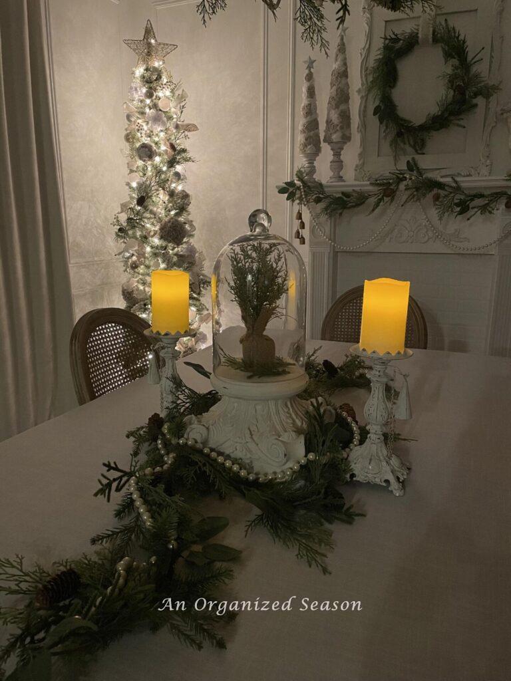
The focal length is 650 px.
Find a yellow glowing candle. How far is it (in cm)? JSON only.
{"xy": [384, 315], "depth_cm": 103.0}
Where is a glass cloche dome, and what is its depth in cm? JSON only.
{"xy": [259, 306], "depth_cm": 112.8}
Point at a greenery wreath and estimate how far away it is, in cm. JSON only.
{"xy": [452, 94], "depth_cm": 282.3}
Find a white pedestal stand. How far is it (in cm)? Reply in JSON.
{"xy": [376, 419], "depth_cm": 106.9}
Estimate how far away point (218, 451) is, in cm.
107.7
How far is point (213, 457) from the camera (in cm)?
105.8
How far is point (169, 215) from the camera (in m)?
3.380
